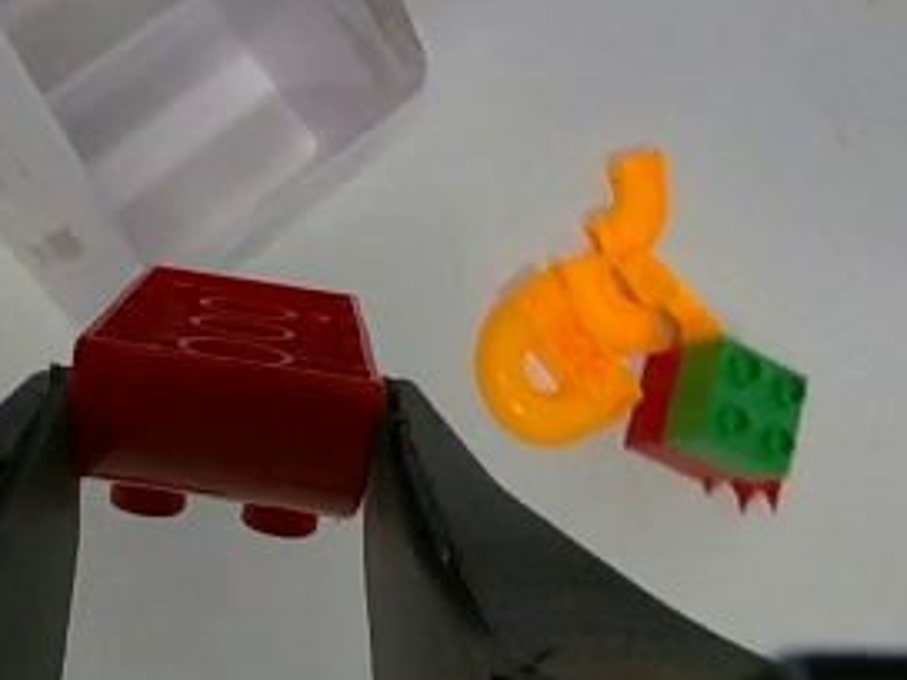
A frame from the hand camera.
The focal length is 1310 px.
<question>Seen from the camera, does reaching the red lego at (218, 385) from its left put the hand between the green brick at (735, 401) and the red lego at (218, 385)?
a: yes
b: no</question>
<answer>b</answer>
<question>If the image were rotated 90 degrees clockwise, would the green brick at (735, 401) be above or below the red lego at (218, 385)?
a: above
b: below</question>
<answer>b</answer>
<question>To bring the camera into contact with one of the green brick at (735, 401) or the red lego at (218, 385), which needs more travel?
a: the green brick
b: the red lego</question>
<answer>a</answer>
